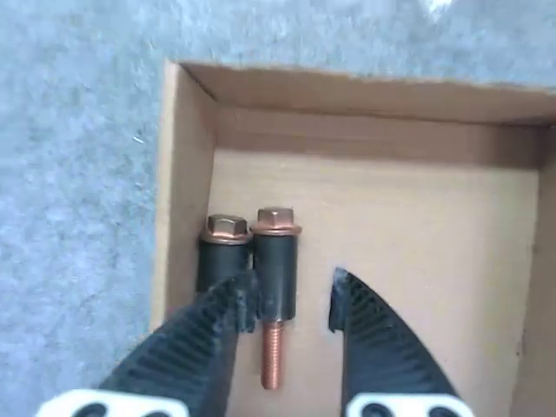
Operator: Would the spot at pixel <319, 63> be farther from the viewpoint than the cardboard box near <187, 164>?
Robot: yes
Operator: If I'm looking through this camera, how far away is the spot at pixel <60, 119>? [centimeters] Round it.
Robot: 16 centimeters
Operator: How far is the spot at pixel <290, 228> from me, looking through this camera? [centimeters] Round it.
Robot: 15 centimeters
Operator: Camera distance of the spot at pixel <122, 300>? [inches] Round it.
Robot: 7 inches
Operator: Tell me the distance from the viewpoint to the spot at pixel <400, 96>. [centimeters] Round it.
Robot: 13 centimeters
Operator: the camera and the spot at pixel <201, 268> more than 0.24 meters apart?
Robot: no
